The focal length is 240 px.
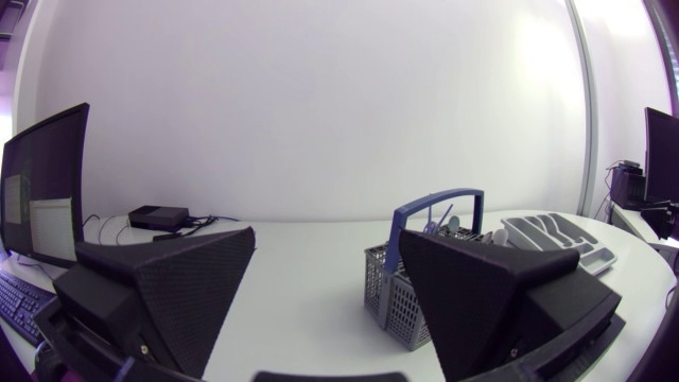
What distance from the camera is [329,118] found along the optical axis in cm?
76.9

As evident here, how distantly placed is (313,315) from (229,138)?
0.638 metres

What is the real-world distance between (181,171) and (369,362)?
867mm

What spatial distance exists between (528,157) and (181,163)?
1438 mm

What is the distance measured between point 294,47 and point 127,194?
967 millimetres

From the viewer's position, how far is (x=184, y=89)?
29.29 inches

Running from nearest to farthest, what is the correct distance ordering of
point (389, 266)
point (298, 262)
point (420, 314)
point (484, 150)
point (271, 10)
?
point (420, 314), point (389, 266), point (298, 262), point (271, 10), point (484, 150)

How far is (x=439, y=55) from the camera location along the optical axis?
28.64 inches

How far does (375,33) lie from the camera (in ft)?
2.350

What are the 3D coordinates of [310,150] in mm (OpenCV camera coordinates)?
(-63, -76, 787)

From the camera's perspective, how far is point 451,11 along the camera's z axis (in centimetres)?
69.0

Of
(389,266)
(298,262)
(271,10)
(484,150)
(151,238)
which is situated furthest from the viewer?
(484,150)

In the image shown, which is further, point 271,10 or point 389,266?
point 271,10

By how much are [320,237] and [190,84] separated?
2.343 feet

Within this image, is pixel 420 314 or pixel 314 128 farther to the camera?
pixel 314 128

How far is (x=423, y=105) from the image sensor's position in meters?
0.761

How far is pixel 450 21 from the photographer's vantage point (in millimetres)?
700

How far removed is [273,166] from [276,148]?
0.204 ft

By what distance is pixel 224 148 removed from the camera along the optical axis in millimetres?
784

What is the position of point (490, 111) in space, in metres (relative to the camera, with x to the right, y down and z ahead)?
(0.624, -0.237, 0.760)

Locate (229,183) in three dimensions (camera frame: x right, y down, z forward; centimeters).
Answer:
(-35.6, 3.5, 80.6)

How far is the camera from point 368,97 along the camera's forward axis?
75.7cm

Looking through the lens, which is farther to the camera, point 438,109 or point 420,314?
point 438,109
